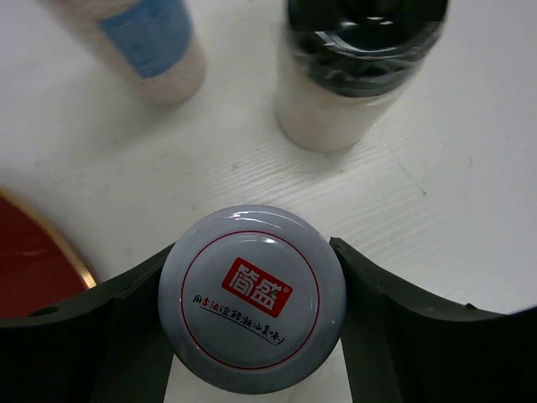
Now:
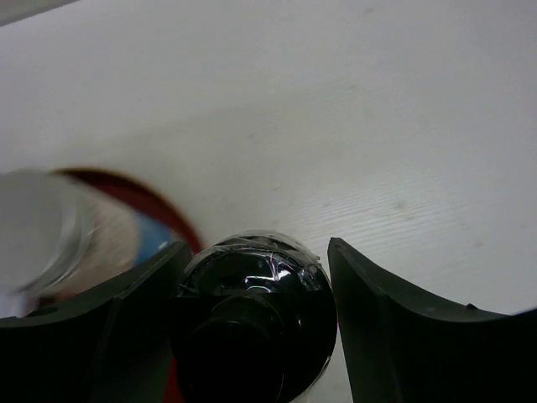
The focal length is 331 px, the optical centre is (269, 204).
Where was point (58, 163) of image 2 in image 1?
out of view
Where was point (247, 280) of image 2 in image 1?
moved
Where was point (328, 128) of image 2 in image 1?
[219, 63]
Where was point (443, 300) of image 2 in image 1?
on the gripper
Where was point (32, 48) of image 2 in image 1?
out of view
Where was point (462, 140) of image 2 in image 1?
hidden
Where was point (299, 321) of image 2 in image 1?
moved
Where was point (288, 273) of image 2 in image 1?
moved
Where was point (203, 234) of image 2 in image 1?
[70, 235]
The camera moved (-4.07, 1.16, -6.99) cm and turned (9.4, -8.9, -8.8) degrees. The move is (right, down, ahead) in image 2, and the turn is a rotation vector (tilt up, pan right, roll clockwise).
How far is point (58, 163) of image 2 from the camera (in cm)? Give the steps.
Same point in image 1: out of view, so can't triangulate
Depth by eye ≈ 33.7 cm
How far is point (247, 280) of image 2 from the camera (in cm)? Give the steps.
Same point in image 1: it moved, so can't triangulate
Depth by eye ≈ 10.1 cm
